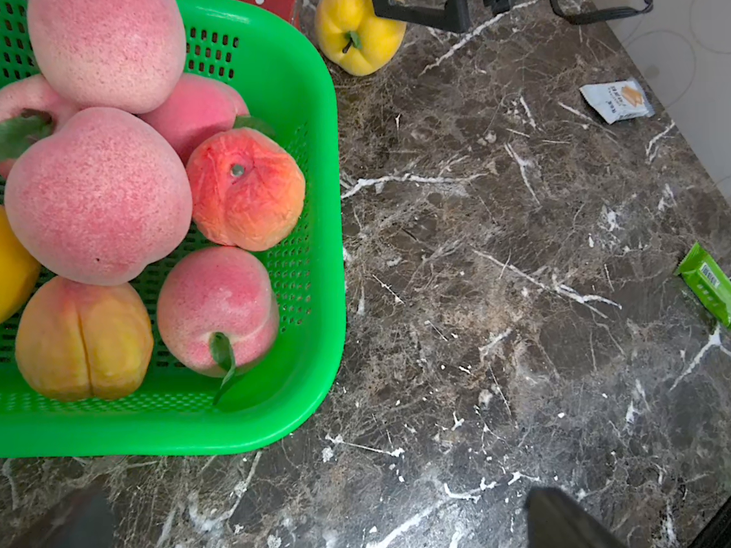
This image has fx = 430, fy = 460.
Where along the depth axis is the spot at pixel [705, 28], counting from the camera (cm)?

62.5 centimetres.

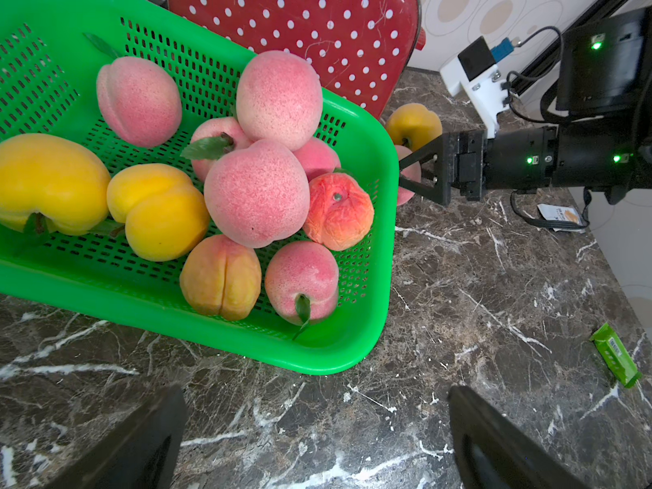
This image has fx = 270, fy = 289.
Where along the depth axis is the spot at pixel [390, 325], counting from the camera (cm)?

34.4 centimetres.

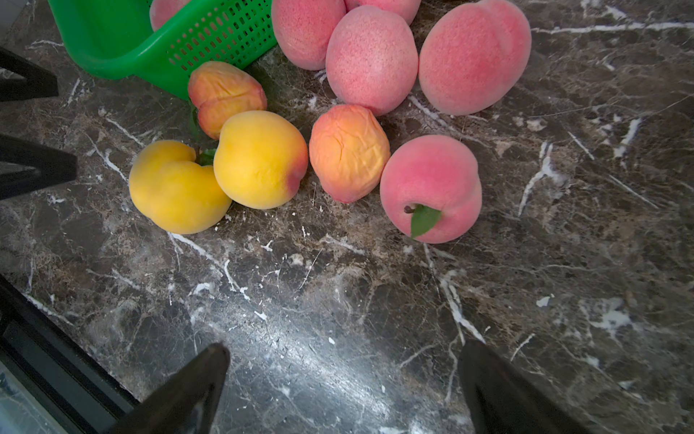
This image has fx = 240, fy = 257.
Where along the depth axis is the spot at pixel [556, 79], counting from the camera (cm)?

23.2 centimetres.

